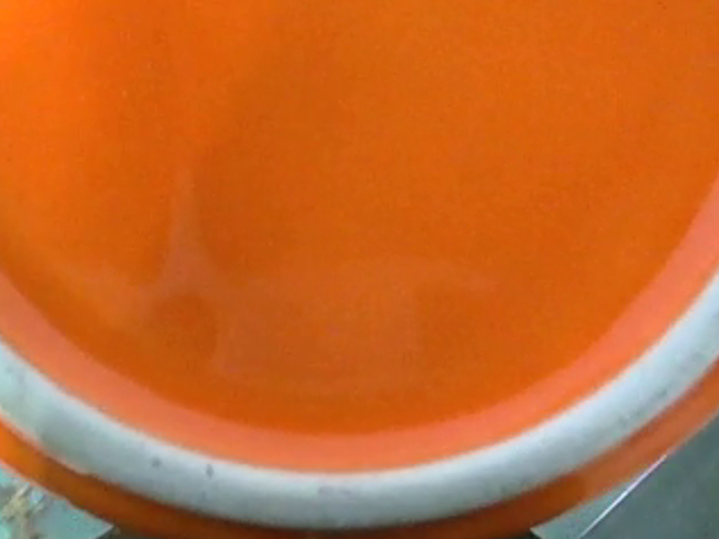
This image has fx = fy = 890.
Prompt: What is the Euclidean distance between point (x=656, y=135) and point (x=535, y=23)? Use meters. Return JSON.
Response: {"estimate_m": 0.015}

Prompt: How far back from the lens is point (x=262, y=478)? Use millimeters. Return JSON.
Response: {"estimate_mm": 75}

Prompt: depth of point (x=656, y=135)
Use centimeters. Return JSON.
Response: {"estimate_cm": 8.4}

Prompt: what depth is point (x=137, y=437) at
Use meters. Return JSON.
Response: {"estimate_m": 0.075}

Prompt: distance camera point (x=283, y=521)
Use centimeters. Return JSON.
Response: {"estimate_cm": 7.6}

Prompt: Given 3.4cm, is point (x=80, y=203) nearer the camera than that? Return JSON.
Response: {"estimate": false}

